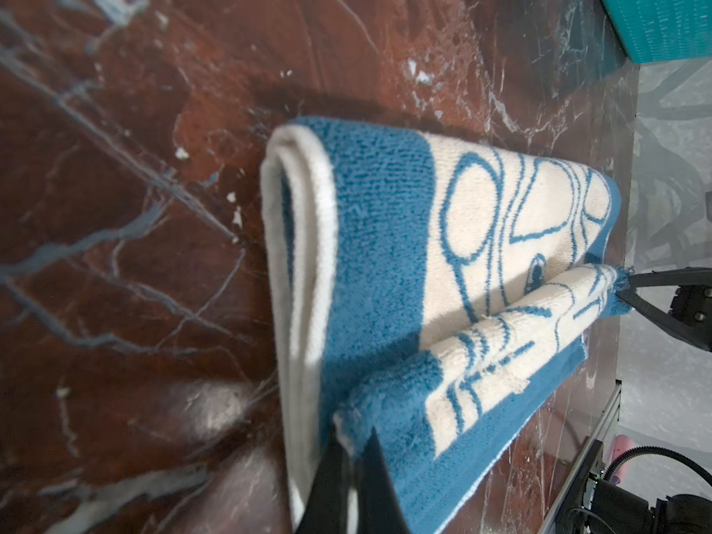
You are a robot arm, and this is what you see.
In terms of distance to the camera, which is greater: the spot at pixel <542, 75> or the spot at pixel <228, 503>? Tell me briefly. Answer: The spot at pixel <542, 75>.
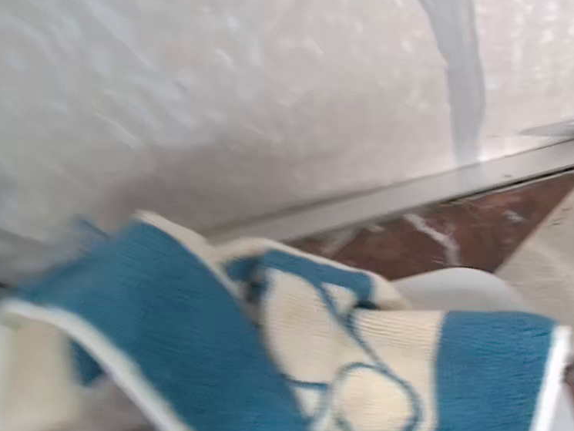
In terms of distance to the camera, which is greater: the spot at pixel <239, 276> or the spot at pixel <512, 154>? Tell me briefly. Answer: The spot at pixel <512, 154>.
